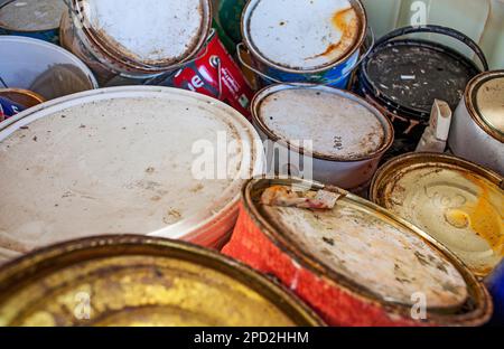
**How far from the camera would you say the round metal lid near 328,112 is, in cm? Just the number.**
69.9

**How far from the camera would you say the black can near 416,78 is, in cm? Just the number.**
74.4

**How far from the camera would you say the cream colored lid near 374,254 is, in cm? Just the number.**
47.7

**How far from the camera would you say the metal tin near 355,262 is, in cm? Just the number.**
45.9

